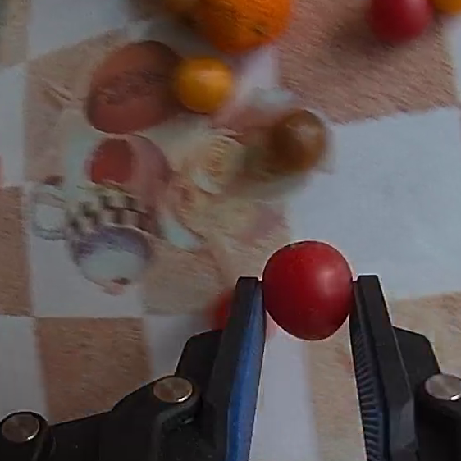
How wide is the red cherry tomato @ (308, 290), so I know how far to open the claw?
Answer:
2.0 centimetres
